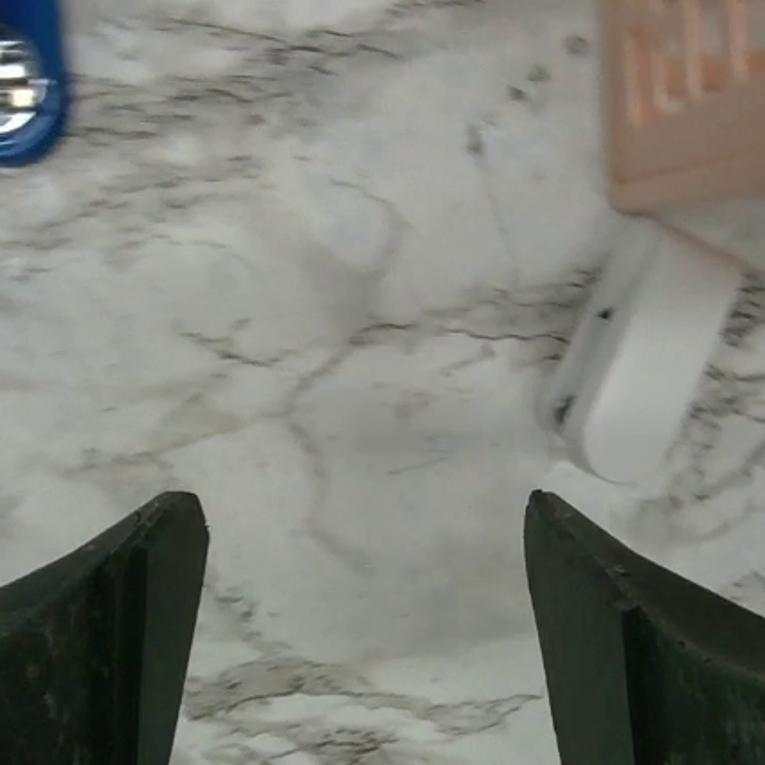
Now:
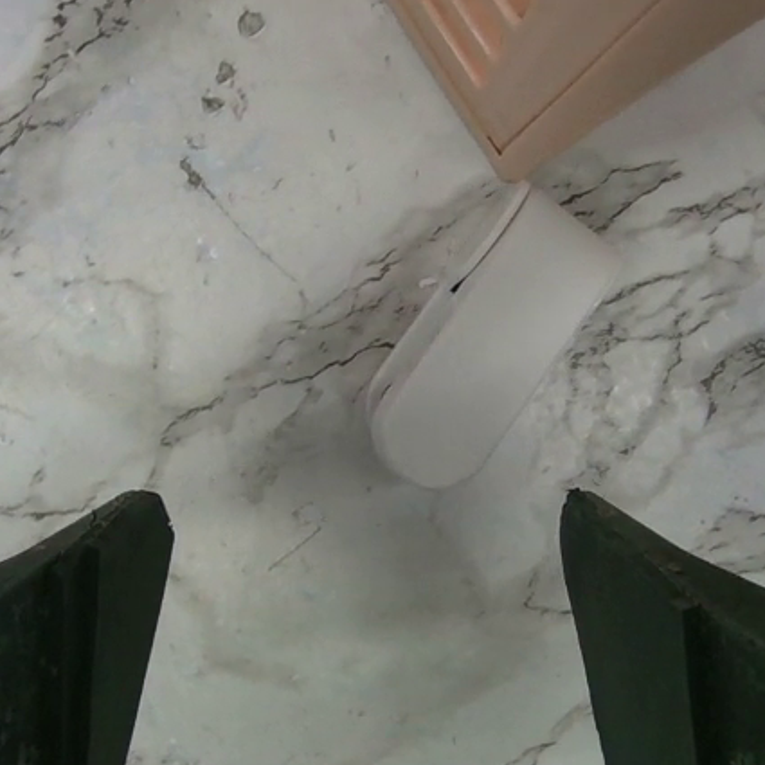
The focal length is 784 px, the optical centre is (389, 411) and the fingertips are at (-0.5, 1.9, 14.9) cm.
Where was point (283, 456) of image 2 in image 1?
[442, 390]
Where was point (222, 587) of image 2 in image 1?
[345, 471]
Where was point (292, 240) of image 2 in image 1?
[529, 227]
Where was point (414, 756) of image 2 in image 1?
[429, 666]
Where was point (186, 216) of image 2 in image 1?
[455, 172]
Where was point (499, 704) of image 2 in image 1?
[513, 651]
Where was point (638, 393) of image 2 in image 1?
[730, 457]
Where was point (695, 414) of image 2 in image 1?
[764, 492]
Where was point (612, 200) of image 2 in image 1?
out of view
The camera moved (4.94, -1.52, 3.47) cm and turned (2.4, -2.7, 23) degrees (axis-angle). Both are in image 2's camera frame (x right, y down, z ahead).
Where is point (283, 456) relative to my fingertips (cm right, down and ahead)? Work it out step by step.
In image 1: (442, 390)
Lens distortion: small
Without the rotation = (442, 390) rotated by (-2.4, 2.7, -23) degrees = (472, 396)
Disparity in x = 472 - 283 = 189 px
Pixels from centre = 472 - 389 = 83 px
Depth = (focal length * move right - pixels from centre * move ahead) / disparity = (784 * 4.94 - 83 * 3.47) / 189 = (3872.96 - 288.01) / 189 = 3584.95 / 189 = 19.0 cm
Right of the camera = (x - centre x) * depth / focal length = (283 - 389) * 19.0 / 784 = -2.6 cm
Down from the camera = (y - centre y) * depth / focal length = (456 - 411) * 19.0 / 784 = 1.1 cm
Offset = (right, down, depth) - fingertips = (-2.6, 1.1, 19.0) - (-0.5, 1.9, 14.9) = (-2.1, -0.8, 4.1) cm
Between the fingers? no
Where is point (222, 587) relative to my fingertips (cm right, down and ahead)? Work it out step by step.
In image 1: (345, 471)
Lens distortion: small
Without the rotation = (345, 471) rotated by (-2.4, 2.7, -23) degrees = (414, 508)
Disparity in x = 414 - 222 = 192 px
Pixels from centre = 414 - 389 = 25 px
Depth = (focal length * move right - pixels from centre * move ahead) / disparity = (784 * 4.94 - 25 * 3.47) / 192 = (3872.96 - 86.75) / 192 = 3786.21 / 192 = 19.7 cm
Right of the camera = (x - centre x) * depth / focal length = (222 - 389) * 19.7 / 784 = -4.2 cm
Down from the camera = (y - centre y) * depth / focal length = (587 - 411) * 19.7 / 784 = 4.4 cm
Offset = (right, down, depth) - fingertips = (-4.2, 4.4, 19.7) - (-0.5, 1.9, 14.9) = (-3.7, 2.5, 4.8) cm
Between the fingers? no
